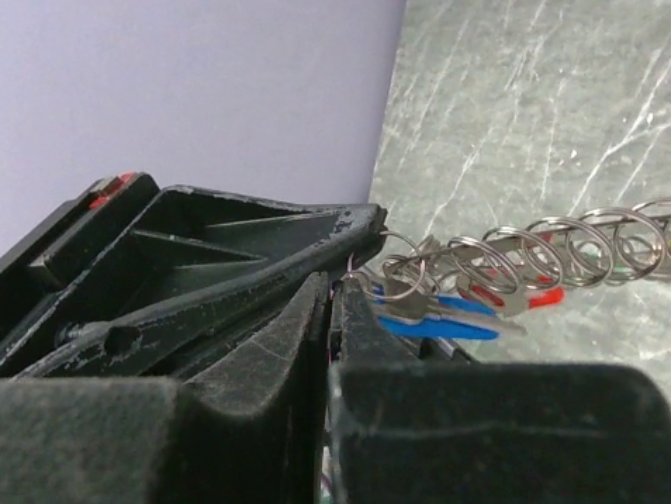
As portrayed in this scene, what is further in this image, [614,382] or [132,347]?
[132,347]

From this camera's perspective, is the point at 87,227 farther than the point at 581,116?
No

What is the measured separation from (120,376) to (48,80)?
52.5 centimetres

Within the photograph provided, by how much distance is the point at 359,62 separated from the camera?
69.3cm

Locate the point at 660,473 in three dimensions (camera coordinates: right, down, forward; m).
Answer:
(0.020, 0.014, 0.034)

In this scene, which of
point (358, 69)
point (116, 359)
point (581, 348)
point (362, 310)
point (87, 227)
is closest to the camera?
point (362, 310)

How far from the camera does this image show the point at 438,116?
1.940ft

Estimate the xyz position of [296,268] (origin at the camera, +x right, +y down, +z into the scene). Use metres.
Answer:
(-0.011, 0.004, 0.159)

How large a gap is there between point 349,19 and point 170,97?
0.24m

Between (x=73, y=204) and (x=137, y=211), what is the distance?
0.064ft

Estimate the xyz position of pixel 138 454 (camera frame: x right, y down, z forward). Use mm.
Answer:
(-12, 12, 34)

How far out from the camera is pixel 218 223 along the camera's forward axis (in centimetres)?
19.1

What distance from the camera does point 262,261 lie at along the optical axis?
167 millimetres

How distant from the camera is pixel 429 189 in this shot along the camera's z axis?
607 mm

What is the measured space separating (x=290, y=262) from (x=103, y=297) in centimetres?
5.8

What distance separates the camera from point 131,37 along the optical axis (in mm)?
583

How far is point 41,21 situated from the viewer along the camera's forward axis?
1.793ft

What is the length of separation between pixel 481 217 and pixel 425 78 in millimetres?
190

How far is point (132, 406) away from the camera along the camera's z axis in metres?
0.04

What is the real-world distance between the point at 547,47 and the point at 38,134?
20.12 inches

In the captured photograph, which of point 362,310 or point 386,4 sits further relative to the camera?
point 386,4

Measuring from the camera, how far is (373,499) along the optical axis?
3.4 cm

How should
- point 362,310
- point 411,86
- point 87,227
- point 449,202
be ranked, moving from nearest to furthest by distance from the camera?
point 362,310, point 87,227, point 449,202, point 411,86
